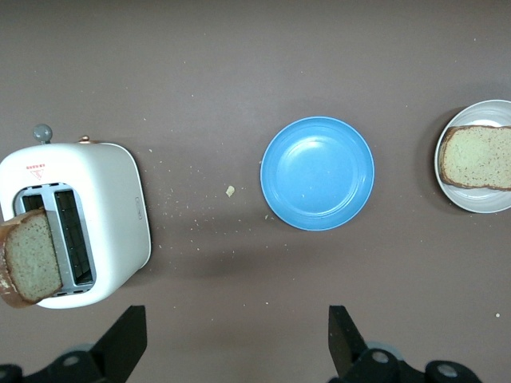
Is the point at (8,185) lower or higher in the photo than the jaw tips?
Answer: higher
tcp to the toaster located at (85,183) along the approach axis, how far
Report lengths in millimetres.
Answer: 235mm
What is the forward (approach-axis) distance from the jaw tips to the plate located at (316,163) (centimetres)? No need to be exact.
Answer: 39cm
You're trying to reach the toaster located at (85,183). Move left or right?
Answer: left
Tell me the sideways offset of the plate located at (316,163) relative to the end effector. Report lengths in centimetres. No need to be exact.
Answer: 11cm right
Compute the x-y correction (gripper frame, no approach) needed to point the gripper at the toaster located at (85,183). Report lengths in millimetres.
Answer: 211mm left, then 56mm up
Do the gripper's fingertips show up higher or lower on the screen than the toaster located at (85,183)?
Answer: lower
